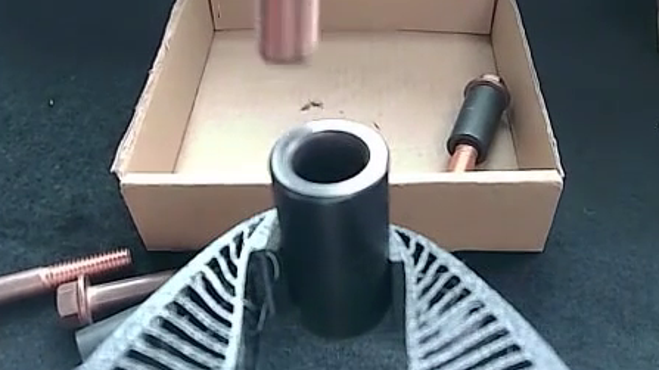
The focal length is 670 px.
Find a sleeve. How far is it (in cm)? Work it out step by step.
Location: (330, 283)
Edge pixels: (279, 231), (389, 228)
Span in pixels = √((389 − 279)² + (231 − 228)²) = 110 px
Physical span ≈ 1.9 cm
Depth = focal length × physical span ÷ span in pixels = 670 × 1.9 ÷ 110 = 11.6 cm
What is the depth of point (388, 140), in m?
0.31
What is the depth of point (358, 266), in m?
0.11
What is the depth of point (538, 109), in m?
0.27
